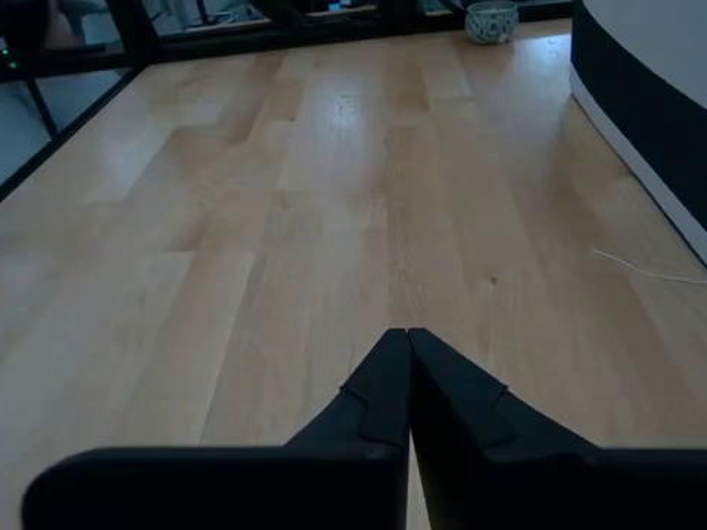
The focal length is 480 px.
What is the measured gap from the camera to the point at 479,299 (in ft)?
0.850

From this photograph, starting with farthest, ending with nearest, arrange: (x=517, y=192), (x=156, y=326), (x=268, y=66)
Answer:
(x=268, y=66)
(x=517, y=192)
(x=156, y=326)

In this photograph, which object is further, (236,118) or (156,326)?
(236,118)

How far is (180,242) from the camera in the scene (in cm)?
33.7

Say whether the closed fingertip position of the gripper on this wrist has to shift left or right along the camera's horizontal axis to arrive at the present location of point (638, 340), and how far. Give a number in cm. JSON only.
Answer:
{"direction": "right", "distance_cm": 12.4}

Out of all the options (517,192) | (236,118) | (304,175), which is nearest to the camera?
(517,192)

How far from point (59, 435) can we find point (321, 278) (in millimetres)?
153

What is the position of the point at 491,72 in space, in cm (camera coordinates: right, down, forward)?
(14.8, -20.6, 50.8)

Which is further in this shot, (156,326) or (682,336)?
(156,326)

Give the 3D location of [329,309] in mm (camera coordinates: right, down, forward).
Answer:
(-13, 25, 267)

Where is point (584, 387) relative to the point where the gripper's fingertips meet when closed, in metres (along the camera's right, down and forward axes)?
(0.090, 0.036, 0.101)

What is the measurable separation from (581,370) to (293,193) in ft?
0.775

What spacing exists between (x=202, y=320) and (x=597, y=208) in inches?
10.13

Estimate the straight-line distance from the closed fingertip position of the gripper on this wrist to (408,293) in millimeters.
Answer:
161

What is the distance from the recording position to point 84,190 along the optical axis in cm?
41.2

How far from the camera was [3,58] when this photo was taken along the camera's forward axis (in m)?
0.691

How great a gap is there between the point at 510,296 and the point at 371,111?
0.277 meters

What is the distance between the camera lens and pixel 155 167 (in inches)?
16.96

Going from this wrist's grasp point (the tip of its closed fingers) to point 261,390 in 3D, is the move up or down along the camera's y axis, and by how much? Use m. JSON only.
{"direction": "down", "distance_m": 0.042}

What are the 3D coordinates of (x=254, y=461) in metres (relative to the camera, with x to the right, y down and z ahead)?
(-0.007, 0.014, 0.035)

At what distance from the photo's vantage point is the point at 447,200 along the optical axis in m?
0.335

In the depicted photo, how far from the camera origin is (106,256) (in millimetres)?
333

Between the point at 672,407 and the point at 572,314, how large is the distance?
61 mm

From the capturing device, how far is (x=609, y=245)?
27.9 centimetres

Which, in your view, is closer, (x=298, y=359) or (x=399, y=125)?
(x=298, y=359)

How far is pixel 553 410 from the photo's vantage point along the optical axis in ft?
0.667

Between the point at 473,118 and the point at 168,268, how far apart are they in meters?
0.290
